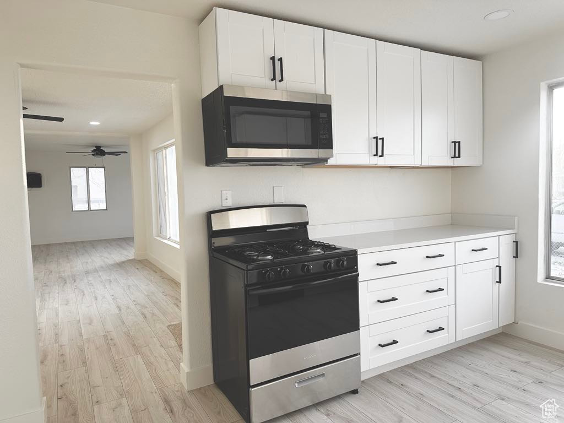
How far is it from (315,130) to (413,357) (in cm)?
181

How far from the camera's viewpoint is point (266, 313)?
214cm

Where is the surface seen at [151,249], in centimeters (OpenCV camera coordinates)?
(-249, 72, 738)

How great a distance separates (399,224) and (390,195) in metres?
0.28

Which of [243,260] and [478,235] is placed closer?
[243,260]

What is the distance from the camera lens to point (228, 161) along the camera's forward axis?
7.47 feet

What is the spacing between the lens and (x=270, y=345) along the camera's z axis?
2.16m

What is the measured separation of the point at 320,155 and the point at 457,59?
179 centimetres

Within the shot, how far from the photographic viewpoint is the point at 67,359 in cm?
317

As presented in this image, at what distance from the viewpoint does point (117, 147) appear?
9641 millimetres

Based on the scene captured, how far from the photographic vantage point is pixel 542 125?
10.3 feet

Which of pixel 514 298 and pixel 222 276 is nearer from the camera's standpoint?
pixel 222 276

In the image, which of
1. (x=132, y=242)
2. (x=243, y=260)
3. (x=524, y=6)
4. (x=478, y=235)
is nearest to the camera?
(x=243, y=260)

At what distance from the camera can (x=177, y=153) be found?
102 inches

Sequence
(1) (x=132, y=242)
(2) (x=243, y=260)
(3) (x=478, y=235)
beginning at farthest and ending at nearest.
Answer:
1. (1) (x=132, y=242)
2. (3) (x=478, y=235)
3. (2) (x=243, y=260)

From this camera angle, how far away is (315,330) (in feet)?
7.57

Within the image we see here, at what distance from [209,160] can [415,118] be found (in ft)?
5.62

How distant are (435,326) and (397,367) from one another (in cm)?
41

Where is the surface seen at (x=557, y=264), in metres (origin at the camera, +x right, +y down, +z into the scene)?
(2.25, 0.43, 3.16)

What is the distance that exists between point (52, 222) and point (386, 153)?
32.3ft

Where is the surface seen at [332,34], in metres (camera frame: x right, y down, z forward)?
(0.35, -1.23, 2.70)

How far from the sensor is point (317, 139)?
2.54 m

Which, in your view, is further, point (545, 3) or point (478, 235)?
point (478, 235)
